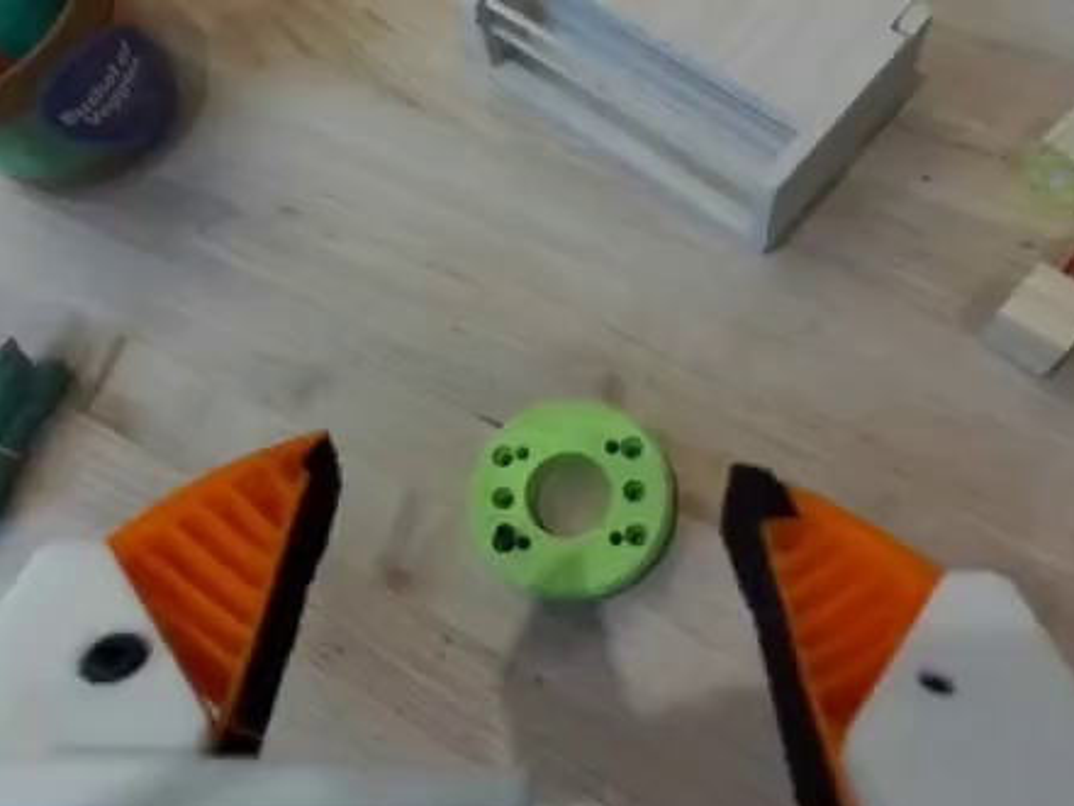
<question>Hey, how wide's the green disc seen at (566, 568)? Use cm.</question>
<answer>8.7 centimetres</answer>
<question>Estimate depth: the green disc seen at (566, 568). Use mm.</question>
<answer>377 millimetres</answer>
